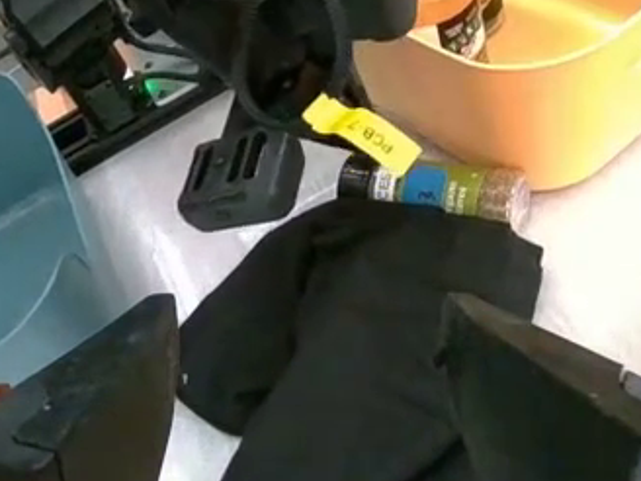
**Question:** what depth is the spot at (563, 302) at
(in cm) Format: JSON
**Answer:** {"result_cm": 35.0}

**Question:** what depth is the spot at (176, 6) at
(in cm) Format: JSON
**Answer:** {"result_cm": 23.1}

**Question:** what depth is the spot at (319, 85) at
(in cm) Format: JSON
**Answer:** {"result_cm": 26.8}

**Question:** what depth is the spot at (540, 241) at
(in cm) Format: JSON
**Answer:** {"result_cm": 37.5}

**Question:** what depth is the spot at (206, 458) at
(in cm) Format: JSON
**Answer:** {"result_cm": 35.6}

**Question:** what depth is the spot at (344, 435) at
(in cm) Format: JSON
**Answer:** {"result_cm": 30.4}

